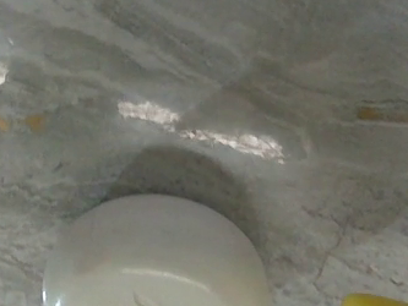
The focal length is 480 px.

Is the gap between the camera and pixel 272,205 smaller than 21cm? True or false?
true
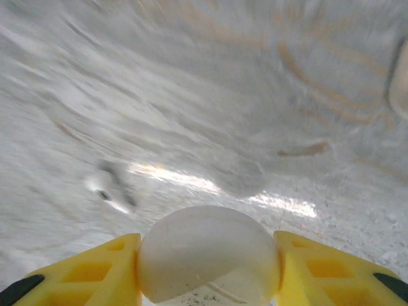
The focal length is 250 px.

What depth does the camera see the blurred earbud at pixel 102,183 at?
15.6cm
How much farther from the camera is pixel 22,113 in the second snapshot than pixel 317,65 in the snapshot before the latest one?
6.4cm
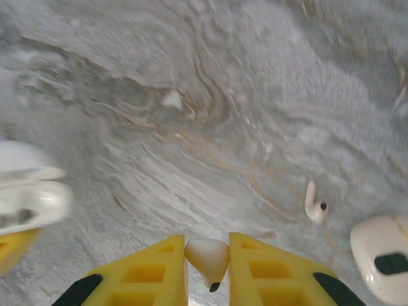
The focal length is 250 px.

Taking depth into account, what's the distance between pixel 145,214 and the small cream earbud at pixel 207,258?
16.0cm
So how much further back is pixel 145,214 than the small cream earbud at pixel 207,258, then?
14.8cm
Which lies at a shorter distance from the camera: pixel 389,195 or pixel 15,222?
pixel 15,222
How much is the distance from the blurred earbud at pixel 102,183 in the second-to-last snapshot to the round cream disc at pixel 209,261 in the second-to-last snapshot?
10.9cm
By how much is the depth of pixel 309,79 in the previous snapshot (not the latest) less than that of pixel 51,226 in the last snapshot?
14.6cm
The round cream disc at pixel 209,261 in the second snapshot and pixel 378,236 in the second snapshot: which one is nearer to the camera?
the round cream disc at pixel 209,261 in the second snapshot
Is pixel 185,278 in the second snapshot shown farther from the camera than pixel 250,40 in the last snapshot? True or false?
false
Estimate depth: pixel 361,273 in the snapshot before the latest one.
6.6cm
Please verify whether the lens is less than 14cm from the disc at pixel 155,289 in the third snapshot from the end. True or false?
true
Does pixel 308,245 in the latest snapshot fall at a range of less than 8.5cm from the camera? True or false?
false
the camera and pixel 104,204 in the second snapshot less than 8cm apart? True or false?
false
